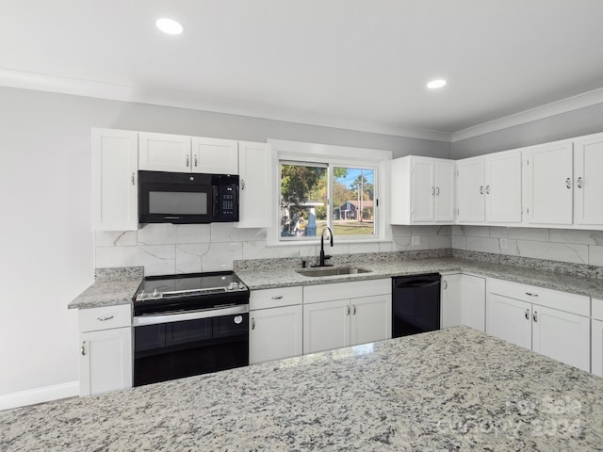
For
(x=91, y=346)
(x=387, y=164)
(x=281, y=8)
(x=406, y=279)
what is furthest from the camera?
(x=387, y=164)

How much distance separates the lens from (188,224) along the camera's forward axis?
277 cm

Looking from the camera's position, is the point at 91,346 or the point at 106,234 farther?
the point at 106,234

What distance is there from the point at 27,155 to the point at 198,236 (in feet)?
4.61

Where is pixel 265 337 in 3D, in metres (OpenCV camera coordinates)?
(-0.29, 0.88, 2.48)

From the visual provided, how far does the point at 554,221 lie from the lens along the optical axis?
2.72 m

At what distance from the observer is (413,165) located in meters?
3.46

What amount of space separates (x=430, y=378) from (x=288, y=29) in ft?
6.14

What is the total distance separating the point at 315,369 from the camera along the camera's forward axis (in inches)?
39.4

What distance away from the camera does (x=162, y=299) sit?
2.11 metres

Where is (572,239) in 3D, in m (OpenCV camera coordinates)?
(2.51, 0.13, 2.90)

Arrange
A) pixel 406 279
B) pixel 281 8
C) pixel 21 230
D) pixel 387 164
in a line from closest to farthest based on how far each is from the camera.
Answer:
1. pixel 281 8
2. pixel 21 230
3. pixel 406 279
4. pixel 387 164

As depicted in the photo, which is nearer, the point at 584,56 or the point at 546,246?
the point at 584,56

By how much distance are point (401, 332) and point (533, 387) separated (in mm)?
2211

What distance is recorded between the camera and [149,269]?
107 inches

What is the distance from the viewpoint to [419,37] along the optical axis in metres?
1.88

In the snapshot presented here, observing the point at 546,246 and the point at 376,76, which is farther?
the point at 546,246

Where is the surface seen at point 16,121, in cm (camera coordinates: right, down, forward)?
(-217, -80, 238)

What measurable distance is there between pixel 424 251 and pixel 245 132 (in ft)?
8.54

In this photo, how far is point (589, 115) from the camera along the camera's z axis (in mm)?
2746

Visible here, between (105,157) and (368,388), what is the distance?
2396 millimetres

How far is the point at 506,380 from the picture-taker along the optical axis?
93cm

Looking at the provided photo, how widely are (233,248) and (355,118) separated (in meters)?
1.93
